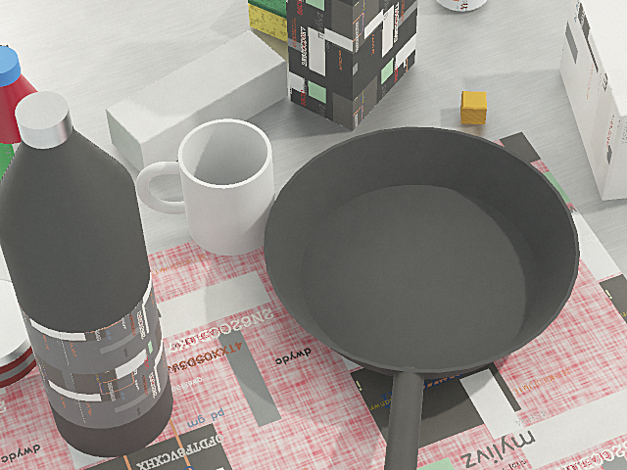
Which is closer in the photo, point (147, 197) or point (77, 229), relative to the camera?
point (77, 229)

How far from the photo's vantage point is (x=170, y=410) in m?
1.023

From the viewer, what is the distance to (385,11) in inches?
45.29

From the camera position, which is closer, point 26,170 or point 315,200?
point 26,170

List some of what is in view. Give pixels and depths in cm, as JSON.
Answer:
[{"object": "block", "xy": [197, 99], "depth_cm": 117.2}, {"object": "pan", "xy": [420, 258], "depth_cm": 110.8}]

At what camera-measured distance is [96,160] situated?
0.824 metres

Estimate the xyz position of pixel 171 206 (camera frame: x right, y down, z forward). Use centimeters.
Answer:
(-11.3, -2.3, 112.1)

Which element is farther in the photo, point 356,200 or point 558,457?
point 356,200

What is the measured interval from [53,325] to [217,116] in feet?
1.150

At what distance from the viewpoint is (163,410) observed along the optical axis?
100.3cm

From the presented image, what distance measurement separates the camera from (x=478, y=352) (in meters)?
1.051

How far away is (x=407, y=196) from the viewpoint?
45.24 inches

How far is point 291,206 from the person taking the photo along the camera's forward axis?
3.631 feet

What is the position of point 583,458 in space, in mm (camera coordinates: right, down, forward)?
(192, 159, 996)

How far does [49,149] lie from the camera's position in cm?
79.5

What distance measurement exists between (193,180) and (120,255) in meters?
0.220

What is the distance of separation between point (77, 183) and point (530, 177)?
0.432 m

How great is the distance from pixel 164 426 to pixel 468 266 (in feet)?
0.889
